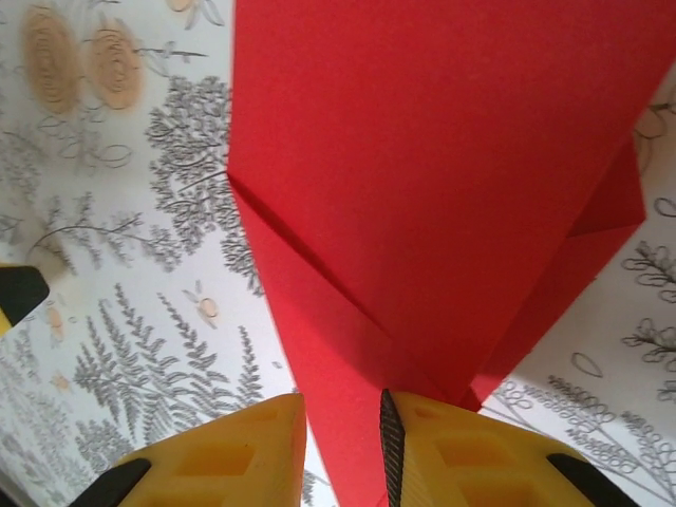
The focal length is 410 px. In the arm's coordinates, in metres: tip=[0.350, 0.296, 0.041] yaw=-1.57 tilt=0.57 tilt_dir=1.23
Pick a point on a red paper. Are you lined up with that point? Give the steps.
Red paper: pixel (424, 148)
Where the gripper would land: (390, 362)
Gap right in the picture ≈ 0.009 m
Gap up in the picture ≈ 0.057 m
Picture right, in the arm's axes = (cos(yaw), sin(yaw)) = (cos(-1.57), sin(-1.57)) = (0.001, -1.000)
Picture up, in the arm's axes = (-sin(yaw), cos(yaw)) = (1.000, 0.001)
Move = gap right × picture right + gap up × picture up = 0.009 × (0.001, -1.000) + 0.057 × (1.000, 0.001) = (0.057, -0.009) m
Target = tip + move = (0.350, 0.296) + (0.057, -0.009) = (0.407, 0.287) m
Length of the move = √(0.057² + (-0.009)²) = 0.058 m
Lined up (within 0.02 m)? 0.058 ≥ 0.02, so no
